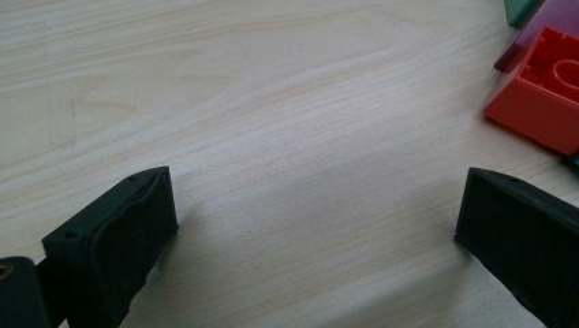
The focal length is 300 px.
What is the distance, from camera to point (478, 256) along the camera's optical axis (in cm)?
7.8

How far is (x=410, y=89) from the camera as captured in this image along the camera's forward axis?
0.123 meters

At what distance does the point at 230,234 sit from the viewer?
0.322 feet

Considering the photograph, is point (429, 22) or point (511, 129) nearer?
point (511, 129)

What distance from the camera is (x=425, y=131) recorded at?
114 mm

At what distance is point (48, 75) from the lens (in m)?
0.130

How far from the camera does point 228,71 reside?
0.424 ft

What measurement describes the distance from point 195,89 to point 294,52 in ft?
0.153

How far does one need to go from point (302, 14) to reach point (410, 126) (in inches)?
3.05

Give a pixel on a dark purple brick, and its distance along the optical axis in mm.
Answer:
(556, 17), 108 mm

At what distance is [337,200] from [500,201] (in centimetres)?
4.7

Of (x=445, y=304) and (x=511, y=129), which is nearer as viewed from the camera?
(x=445, y=304)

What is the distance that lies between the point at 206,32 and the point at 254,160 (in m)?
0.074

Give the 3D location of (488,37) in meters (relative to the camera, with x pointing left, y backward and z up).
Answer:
(-0.093, -0.136, 0.059)

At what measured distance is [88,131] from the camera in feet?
0.383

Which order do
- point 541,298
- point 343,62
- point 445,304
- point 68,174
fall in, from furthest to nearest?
point 343,62, point 68,174, point 445,304, point 541,298

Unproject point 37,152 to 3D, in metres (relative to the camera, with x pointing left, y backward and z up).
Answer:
(0.096, -0.113, 0.004)

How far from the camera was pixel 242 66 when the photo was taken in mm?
131
